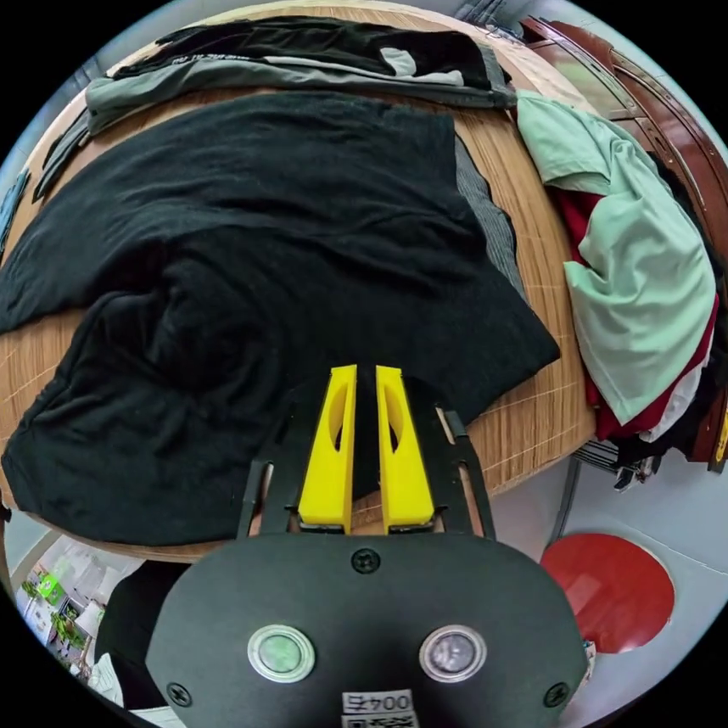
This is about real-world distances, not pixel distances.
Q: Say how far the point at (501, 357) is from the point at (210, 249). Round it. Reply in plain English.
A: From the point at (501, 357) to the point at (210, 249) it is 29 centimetres.
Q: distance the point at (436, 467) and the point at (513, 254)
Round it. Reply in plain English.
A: Going straight from the point at (436, 467) to the point at (513, 254) covers 28 centimetres.
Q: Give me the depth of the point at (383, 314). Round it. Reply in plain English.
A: Measured from the camera, the point at (383, 314) is 20 centimetres away.
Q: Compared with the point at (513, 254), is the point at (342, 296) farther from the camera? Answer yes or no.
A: no
